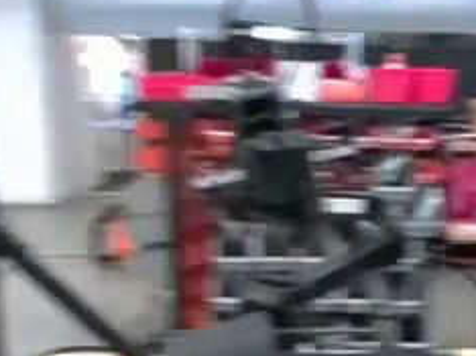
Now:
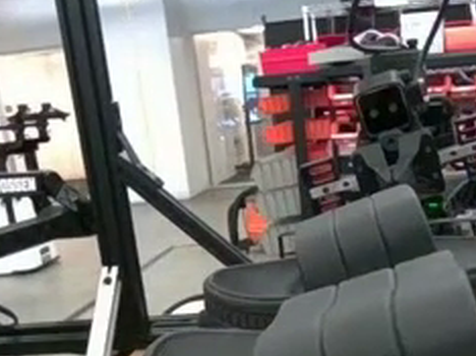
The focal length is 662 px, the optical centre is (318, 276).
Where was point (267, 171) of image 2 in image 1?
[138, 195]
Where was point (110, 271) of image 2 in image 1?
out of view
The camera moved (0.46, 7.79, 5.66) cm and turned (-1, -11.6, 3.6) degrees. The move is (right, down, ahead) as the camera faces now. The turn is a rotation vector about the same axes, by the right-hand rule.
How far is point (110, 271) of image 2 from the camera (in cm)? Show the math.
In image 1: out of view, so can't triangulate
Depth by eye ≈ 76.8 cm
